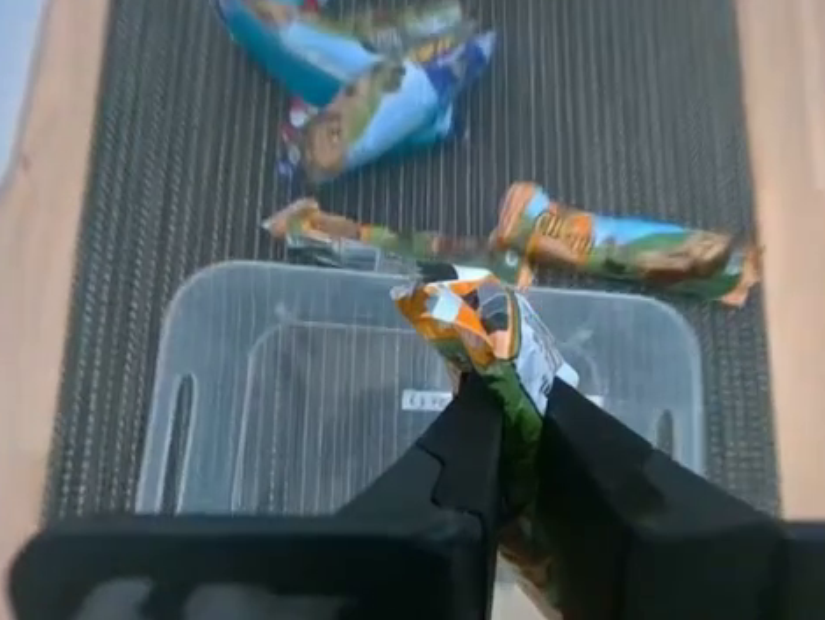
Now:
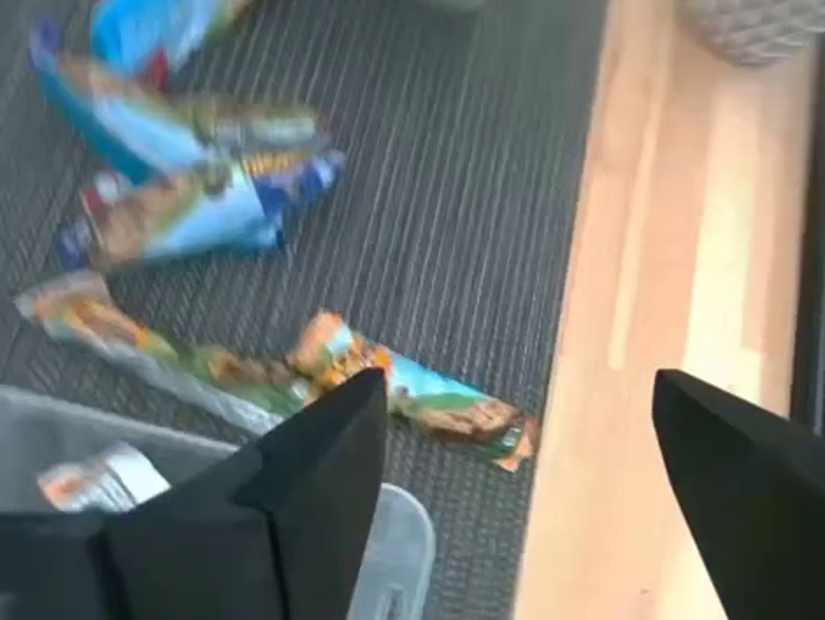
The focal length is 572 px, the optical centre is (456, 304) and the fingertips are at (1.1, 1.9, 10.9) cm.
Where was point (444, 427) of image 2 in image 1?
[662, 268]
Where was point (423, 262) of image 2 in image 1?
[593, 122]
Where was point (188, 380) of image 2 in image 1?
[411, 261]
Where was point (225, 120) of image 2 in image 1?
[382, 27]
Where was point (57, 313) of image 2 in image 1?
[292, 224]
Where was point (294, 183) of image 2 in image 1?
[458, 63]
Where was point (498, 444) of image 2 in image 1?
[721, 274]
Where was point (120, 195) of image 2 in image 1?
[311, 117]
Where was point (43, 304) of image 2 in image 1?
[279, 220]
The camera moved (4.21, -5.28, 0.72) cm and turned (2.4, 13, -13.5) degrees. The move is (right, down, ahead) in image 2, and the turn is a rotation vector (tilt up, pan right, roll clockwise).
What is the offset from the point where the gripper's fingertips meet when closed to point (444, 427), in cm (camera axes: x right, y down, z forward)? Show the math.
In image 1: (662, 268)
Lens distortion: small
Corrected for the turn = (662, 268) rotated by (-2.4, -13, 13.5) degrees = (525, 325)
Shift in y = 325 − 427 = -102 px
Pixels from centre = 325 − 304 = 21 px
Depth = (focal length × move down − pixels from centre × move ahead) ÷ shift = (572 × (-5.28) − 21 × 0.72) ÷ (-102) = (-3020.16 − 15.12) ÷ (-102) = -3035.28 ÷ (-102) = 29.8 cm
Right of the camera = (x − centre x) × depth ÷ focal length = (444 − 456) × 29.8 ÷ 572 = -0.6 cm
Down from the camera = (y − centre y) × depth ÷ focal length = (427 − 304) × 29.8 ÷ 572 = 6.4 cm
From the fingertips = (right, down, depth) − fingertips = (-0.6, 6.4, 29.8) − (1.1, 1.9, 10.9) = (-1.7, 4.5, 18.9) cm
Between the fingers? no
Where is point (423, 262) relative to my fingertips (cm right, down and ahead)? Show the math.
In image 1: (593, 122)
Lens distortion: small
Corrected for the turn = (593, 122) rotated by (-2.4, -13, 13.5) degrees = (495, 174)
Shift in y = 174 − 262 = -88 px
Pixels from centre = 174 − 304 = -130 px
Depth = (focal length × move down − pixels from centre × move ahead) ÷ shift = (572 × (-5.28) − (-130) × 0.72) ÷ (-88) = (-3020.16 − (-93.6)) ÷ (-88) = -2926.56 ÷ (-88) = 33.3 cm
Right of the camera = (x − centre x) × depth ÷ focal length = (423 − 456) × 33.3 ÷ 572 = -1.9 cm
Down from the camera = (y − centre y) × depth ÷ focal length = (262 − 304) × 33.3 ÷ 572 = -2.4 cm
From the fingertips = (right, down, depth) − fingertips = (-1.9, -2.4, 33.3) − (1.1, 1.9, 10.9) = (-3.0, -4.3, 22.4) cm
Between the fingers? no
